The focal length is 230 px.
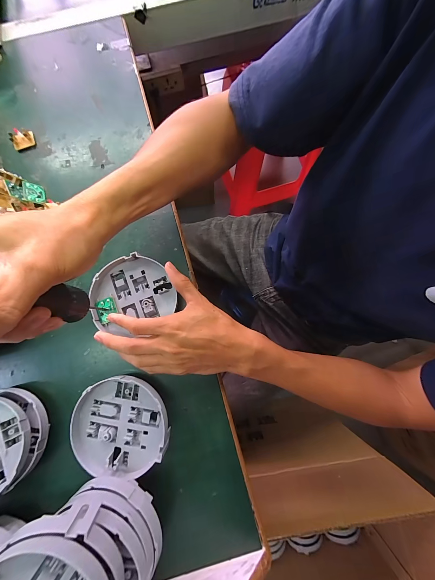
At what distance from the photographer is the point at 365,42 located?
0.556 feet

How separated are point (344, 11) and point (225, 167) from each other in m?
0.151

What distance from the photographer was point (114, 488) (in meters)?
0.219

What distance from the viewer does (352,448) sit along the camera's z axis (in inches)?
21.04

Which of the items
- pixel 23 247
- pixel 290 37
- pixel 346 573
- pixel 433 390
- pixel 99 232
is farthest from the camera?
pixel 346 573

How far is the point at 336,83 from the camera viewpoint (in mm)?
196

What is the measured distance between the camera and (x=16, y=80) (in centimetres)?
35.9

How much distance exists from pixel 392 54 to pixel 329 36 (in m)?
0.051

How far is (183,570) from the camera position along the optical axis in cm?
24.3

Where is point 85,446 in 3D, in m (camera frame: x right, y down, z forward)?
(-0.148, 0.175, 0.254)

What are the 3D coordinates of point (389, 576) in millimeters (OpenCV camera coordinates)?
(384, 640, 506)

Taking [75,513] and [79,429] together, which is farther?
[79,429]

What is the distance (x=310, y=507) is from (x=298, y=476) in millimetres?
83

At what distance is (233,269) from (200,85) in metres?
0.617

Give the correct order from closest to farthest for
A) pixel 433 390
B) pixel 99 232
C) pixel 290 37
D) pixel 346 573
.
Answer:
pixel 99 232, pixel 290 37, pixel 433 390, pixel 346 573

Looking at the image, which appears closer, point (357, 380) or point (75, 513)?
point (75, 513)

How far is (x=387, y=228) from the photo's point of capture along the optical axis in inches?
9.09

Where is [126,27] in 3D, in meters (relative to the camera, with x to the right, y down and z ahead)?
(-0.153, -0.440, 0.380)

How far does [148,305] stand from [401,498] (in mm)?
512

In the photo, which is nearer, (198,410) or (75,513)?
(75,513)

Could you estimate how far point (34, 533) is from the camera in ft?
0.573

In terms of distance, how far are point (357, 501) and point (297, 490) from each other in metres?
0.101

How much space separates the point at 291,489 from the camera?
44.0 cm
